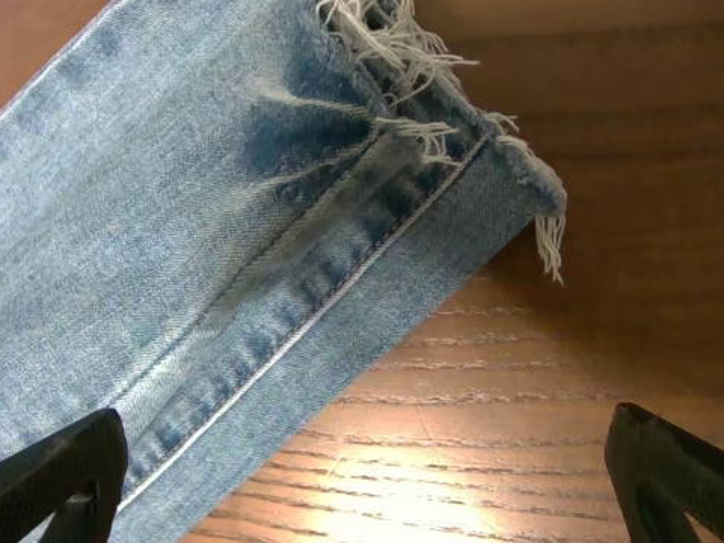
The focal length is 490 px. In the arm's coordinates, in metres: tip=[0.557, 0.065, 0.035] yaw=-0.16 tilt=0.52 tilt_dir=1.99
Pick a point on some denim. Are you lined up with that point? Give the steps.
Denim: pixel (207, 219)
Spot straight below the gripper: (407, 396)
Error right in the picture ≈ -0.062 m
Error up in the picture ≈ 0.050 m
Picture right, in the arm's axes = (cos(yaw), sin(yaw)) = (cos(-0.16), sin(-0.16)) = (0.987, -0.159)
Picture up, in the arm's axes = (-sin(yaw), cos(yaw)) = (0.159, 0.987)
Move = error right · picture right + error up · picture up = -0.062 · (0.987, -0.159) + 0.050 · (0.159, 0.987) = (-0.053, 0.059) m
Goal = tip + move = (0.557, 0.065) + (-0.053, 0.059) = (0.504, 0.124) m
Length of the move = √((-0.053)² + 0.059²) = 0.079 m
Lined up (within 0.02 m)? 0.079 ≥ 0.02, so no
